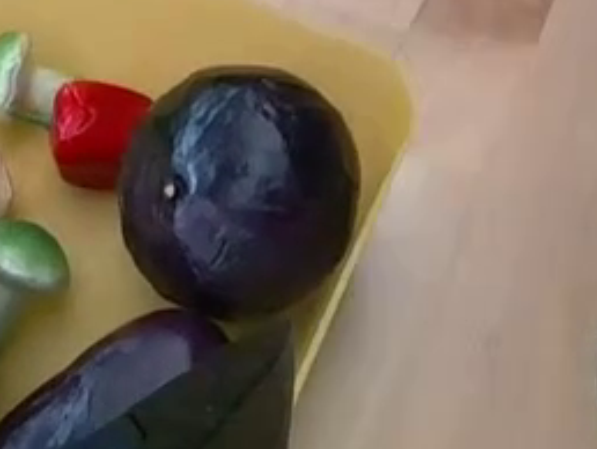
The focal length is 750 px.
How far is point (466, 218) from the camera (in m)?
0.251
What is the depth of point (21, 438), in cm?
16.3
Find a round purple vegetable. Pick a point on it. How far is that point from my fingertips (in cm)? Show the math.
Where the fingertips would meet: pixel (430, 357), depth ~ 11.0 cm
Round purple vegetable: pixel (239, 186), depth ~ 17.8 cm
Ahead = object depth - fingertip depth = 17.8 - 11.0 = 6.8 cm
Right of the fingertips ~ -3.9 cm
Down from the fingertips ~ -2.9 cm
Total distance = sqrt(ahead**2 + right**2 + down**2) = sqrt(6.8**2 + (-3.9)**2 + (-2.9)**2) = 8.4 cm
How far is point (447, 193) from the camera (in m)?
0.254
